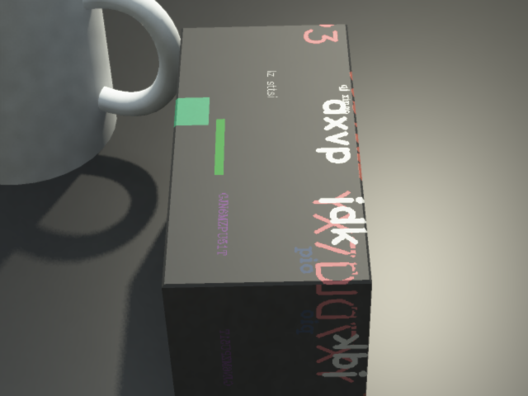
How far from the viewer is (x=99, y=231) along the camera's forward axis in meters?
0.469

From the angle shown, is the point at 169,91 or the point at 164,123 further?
the point at 164,123

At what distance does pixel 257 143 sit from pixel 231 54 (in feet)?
0.164

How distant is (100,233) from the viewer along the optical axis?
1.536 ft

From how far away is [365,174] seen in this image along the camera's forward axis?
0.489 metres

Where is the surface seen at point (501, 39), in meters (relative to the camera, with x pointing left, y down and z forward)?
(-0.109, -0.073, 0.554)

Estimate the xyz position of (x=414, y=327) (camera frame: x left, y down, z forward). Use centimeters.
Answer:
(-5.4, 4.6, 43.0)

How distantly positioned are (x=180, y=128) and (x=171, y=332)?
0.243 feet

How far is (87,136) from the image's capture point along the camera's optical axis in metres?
0.492

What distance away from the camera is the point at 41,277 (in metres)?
0.452

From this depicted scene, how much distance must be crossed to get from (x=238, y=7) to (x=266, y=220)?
233 mm

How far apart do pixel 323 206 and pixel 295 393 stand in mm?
61

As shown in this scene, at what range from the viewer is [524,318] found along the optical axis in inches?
16.97

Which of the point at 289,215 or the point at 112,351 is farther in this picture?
the point at 112,351

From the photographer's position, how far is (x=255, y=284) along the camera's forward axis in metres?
0.349

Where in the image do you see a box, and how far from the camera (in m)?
(266,217), 0.368 m

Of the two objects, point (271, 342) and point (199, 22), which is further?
point (199, 22)

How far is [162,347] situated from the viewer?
0.425 metres
